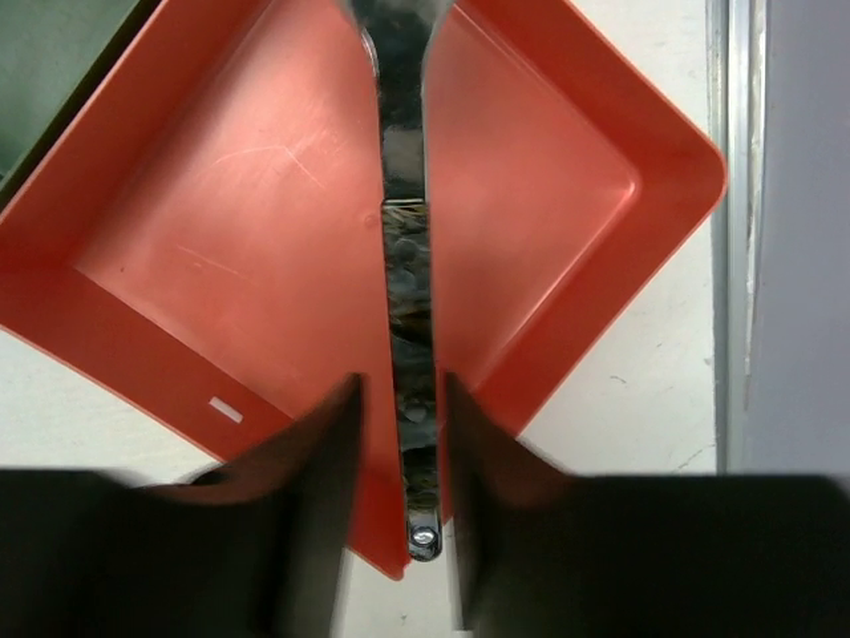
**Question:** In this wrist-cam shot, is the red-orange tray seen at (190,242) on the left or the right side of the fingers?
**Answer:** Should be left.

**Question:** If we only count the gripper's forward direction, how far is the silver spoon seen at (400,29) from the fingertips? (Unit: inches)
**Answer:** Still 1.0 inches.

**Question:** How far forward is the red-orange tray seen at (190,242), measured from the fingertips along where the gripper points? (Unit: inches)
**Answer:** Close to 3.5 inches.

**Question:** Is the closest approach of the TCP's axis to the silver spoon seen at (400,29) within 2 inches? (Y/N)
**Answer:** N

